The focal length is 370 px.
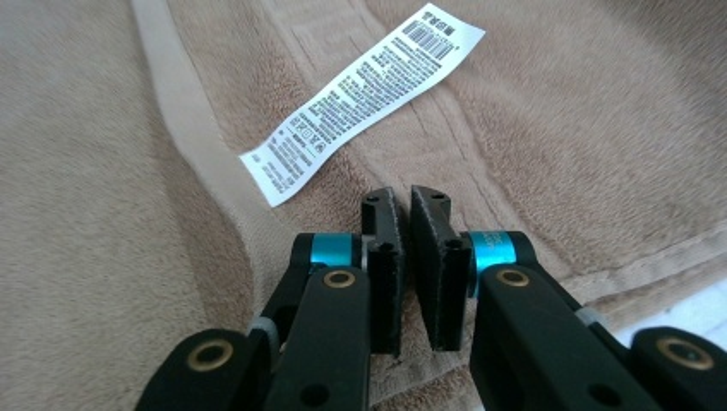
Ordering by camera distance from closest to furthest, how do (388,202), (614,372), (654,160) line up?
(614,372) → (388,202) → (654,160)

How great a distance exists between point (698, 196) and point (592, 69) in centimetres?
6.3

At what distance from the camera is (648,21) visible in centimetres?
16.1

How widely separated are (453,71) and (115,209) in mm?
143

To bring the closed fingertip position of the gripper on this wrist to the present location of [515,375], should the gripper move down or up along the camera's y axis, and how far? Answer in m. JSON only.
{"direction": "down", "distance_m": 0.021}

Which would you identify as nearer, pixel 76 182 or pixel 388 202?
pixel 388 202

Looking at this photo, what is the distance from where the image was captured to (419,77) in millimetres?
153

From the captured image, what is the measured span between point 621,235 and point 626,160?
1.24 inches

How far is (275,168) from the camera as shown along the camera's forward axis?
0.428 ft

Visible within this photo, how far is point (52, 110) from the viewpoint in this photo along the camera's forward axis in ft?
0.532

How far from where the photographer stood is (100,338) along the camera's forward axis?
0.384 feet

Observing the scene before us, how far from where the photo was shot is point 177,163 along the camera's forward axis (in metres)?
0.145

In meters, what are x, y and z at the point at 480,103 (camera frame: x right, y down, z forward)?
(0.047, -0.040, 0.147)

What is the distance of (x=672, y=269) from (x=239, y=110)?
6.45 inches

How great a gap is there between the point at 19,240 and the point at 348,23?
0.158m

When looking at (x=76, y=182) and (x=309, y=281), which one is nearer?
(x=309, y=281)

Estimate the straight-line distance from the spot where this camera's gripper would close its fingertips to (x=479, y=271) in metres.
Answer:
0.038

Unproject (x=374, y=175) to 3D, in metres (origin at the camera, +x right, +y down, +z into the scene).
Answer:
(0.004, -0.009, 0.120)

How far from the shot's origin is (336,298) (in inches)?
2.57

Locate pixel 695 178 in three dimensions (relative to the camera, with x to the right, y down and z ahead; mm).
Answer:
(114, -9, 127)

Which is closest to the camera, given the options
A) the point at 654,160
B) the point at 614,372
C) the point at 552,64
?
the point at 614,372

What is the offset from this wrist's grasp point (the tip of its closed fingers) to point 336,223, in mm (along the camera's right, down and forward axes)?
(-17, -1, 1)

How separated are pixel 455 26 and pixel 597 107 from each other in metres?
0.069

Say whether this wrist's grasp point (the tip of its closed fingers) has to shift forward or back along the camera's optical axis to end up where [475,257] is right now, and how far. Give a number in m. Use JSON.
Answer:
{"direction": "back", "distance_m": 0.032}

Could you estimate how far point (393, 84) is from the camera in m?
0.153

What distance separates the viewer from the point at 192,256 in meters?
0.119
